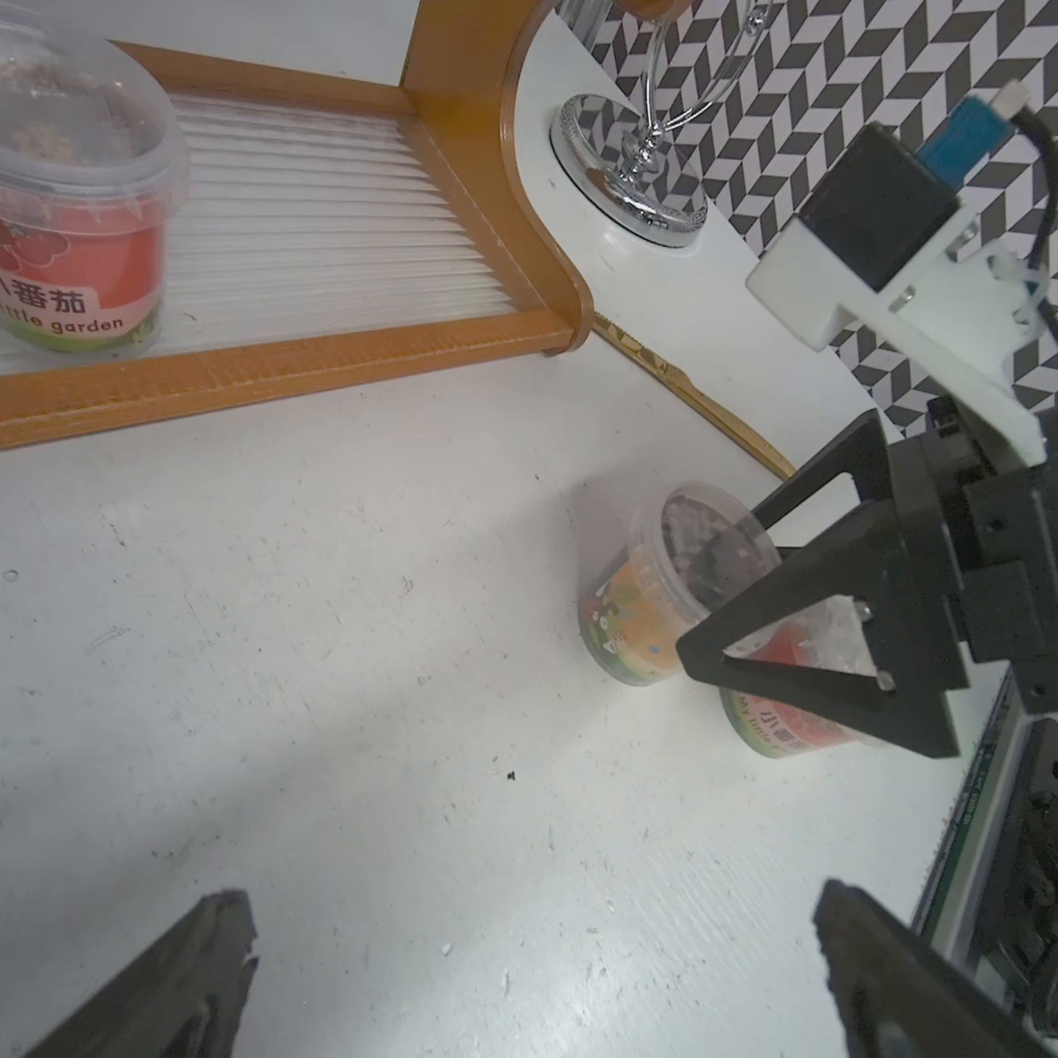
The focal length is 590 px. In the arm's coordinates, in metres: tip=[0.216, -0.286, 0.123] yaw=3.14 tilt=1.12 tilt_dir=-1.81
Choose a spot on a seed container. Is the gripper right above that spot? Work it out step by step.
Seed container: at (637, 610)
Spot straight below the gripper: (349, 946)
Offset right in the picture ≈ 0.092 m
Offset up in the picture ≈ 0.108 m
Picture right, in the arm's axes = (cos(yaw), sin(yaw)) = (cos(3.14), sin(3.14)) = (-1.000, 0.002)
Picture up, in the arm's axes = (-sin(yaw), cos(yaw)) = (-0.002, -1.000)
Move = offset right × picture right + offset up × picture up = 0.092 × (-1.000, 0.002) + 0.108 × (-0.002, -1.000) = (-0.092, -0.108) m
New position = tip + move = (0.216, -0.286) + (-0.092, -0.108) = (0.124, -0.394) m
Length of the move = √((-0.092)² + (-0.108)²) = 0.142 m
Lined up (within 0.02 m)? 0.142 ≥ 0.02, so no
